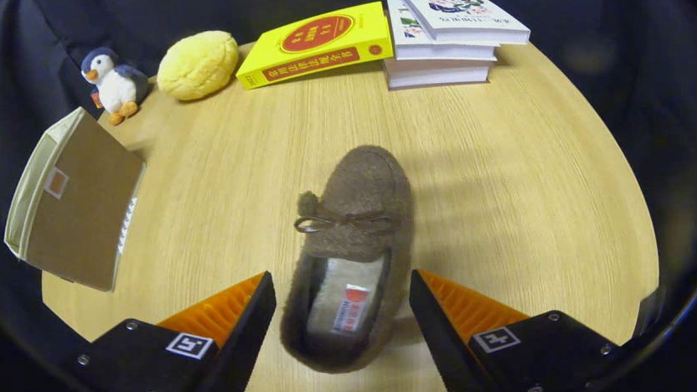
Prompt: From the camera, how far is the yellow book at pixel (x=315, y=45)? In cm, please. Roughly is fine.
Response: 36 centimeters

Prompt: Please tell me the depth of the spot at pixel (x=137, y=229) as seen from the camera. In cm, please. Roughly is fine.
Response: 32 centimeters

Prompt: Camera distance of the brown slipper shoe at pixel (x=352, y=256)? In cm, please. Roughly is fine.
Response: 19 centimeters

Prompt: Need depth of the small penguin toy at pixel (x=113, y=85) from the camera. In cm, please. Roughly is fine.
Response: 41 centimeters

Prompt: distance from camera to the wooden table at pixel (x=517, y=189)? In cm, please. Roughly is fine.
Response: 25 centimeters

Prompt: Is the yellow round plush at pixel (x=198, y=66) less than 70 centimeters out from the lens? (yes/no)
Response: yes

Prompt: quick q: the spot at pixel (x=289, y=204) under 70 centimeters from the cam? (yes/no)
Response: yes

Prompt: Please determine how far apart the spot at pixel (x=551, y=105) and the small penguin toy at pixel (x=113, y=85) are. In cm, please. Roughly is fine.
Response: 85 centimeters

